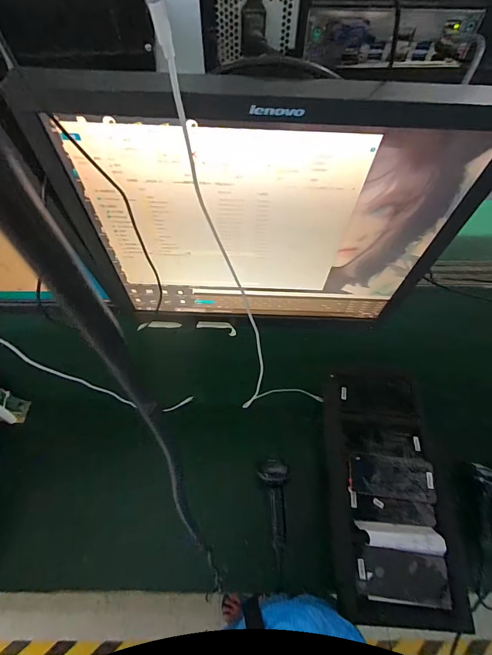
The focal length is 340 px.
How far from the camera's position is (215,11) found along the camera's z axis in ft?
0.997

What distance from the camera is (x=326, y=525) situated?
698 millimetres

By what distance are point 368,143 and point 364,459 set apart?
0.624m

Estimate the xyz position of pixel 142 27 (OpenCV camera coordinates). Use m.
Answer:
(-0.101, -0.291, 0.330)

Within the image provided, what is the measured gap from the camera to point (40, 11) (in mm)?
308

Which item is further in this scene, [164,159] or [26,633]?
[26,633]

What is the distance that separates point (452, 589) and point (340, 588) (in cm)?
18.7

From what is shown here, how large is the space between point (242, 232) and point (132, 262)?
13.9 cm

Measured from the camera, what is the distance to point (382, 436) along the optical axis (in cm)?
74.3

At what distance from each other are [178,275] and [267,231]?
0.417ft

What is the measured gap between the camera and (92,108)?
24.1cm

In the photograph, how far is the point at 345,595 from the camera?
61.7cm

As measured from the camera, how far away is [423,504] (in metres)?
0.657

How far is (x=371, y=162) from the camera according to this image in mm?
271

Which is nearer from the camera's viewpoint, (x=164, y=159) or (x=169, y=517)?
(x=164, y=159)

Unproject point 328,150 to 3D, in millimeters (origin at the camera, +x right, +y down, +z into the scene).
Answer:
(64, -137, 263)

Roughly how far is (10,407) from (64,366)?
0.189 meters

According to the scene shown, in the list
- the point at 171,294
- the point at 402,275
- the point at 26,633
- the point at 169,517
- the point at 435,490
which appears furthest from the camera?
the point at 26,633

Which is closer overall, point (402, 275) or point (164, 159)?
point (164, 159)

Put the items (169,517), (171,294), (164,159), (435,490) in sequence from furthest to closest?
(169,517) → (435,490) → (171,294) → (164,159)

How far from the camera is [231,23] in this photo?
311mm

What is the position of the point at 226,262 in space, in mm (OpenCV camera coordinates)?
(-22, -72, 378)

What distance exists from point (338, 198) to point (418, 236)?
0.102 meters
